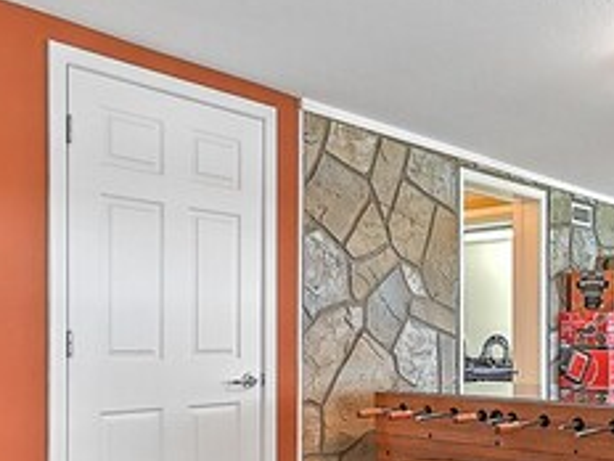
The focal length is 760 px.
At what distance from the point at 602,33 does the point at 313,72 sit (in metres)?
1.25

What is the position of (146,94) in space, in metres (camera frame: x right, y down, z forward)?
(-0.61, -0.52, 3.34)

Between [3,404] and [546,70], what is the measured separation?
2.50 meters

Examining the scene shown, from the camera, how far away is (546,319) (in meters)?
5.18

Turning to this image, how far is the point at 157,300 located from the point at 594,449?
72.2 inches

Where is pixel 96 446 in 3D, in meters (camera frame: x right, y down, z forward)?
(-0.78, 0.84, 3.01)

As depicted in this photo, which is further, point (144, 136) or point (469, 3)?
point (144, 136)

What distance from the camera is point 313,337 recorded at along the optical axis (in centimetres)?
374

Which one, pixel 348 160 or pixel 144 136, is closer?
pixel 144 136

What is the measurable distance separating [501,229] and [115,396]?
466 cm

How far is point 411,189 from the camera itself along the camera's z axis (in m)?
4.35

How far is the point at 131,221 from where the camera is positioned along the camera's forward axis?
3.21 metres

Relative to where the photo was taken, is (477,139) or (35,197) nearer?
(35,197)

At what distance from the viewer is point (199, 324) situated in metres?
3.34

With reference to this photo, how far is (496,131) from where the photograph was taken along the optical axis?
424cm

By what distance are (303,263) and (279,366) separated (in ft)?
1.69

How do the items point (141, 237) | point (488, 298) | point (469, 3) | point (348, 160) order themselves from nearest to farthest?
1. point (469, 3)
2. point (141, 237)
3. point (348, 160)
4. point (488, 298)

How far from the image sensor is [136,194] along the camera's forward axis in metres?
3.24

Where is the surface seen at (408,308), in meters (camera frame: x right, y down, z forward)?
(0.59, 0.45, 4.24)

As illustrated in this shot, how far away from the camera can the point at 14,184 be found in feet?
9.68

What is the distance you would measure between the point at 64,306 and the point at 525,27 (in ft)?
6.55

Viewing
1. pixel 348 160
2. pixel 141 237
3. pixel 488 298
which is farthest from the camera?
pixel 488 298

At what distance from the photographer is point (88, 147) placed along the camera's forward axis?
3140 millimetres
